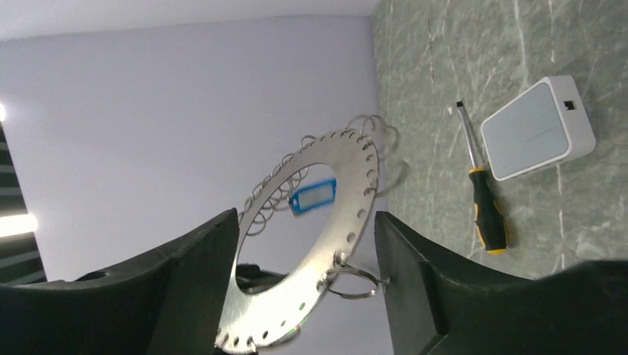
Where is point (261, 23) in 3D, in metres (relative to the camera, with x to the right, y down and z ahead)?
(-0.141, -0.366, 0.765)

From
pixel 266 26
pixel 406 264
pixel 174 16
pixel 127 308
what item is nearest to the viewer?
pixel 127 308

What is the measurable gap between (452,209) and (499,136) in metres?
0.183

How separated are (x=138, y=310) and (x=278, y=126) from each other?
735 millimetres

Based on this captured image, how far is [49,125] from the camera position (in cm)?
73.1

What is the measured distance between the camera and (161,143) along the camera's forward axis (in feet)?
2.480

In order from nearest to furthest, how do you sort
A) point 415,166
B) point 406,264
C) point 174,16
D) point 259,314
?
point 406,264, point 259,314, point 415,166, point 174,16

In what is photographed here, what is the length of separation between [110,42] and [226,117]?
310 millimetres

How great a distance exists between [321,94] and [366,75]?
0.123 meters

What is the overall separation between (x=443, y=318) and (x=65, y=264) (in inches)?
37.17

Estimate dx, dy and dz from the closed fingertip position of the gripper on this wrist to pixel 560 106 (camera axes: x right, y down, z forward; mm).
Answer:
(202, -76, 110)

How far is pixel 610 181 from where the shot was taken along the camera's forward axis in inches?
9.69

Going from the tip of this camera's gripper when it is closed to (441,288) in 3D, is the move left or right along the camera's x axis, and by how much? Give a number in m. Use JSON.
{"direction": "right", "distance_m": 0.032}

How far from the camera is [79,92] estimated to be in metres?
0.733

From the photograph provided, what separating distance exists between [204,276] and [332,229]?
2.45 inches

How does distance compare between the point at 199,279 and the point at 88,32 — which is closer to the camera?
the point at 199,279

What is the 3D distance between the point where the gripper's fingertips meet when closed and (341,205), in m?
0.017

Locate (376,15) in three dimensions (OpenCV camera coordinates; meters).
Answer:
(0.129, -0.365, 0.727)

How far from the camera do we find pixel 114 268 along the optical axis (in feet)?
0.269

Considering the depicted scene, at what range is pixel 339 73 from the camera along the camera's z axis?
79.3 centimetres

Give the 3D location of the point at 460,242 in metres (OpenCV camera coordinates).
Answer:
(0.210, 0.099, 0.478)

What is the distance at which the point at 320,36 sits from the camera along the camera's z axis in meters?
0.783

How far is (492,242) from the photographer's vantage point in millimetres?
363

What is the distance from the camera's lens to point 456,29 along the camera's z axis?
0.425m

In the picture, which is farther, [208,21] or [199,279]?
[208,21]

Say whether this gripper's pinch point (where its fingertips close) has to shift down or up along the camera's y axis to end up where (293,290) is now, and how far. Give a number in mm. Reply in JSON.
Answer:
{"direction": "down", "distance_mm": 33}
